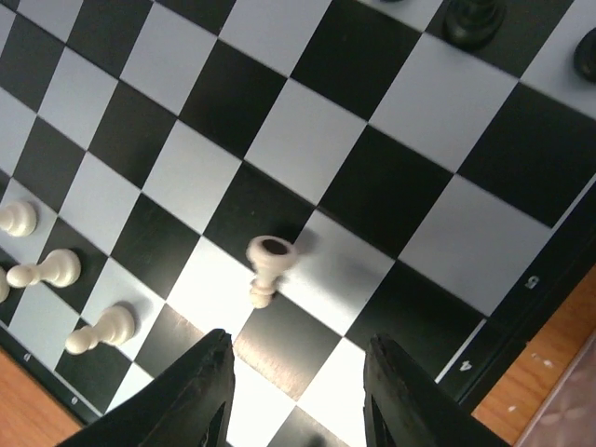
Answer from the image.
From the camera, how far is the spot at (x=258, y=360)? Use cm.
The depth is 13.4 cm.
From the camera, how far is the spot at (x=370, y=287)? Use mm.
It's roughly 121 mm from the lens.
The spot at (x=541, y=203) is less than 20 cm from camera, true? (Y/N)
Y.
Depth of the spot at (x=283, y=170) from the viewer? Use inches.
5.0 in, roughly.
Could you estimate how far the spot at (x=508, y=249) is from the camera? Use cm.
It's 10.9 cm away.
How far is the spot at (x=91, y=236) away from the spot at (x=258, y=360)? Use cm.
It's about 8.7 cm.
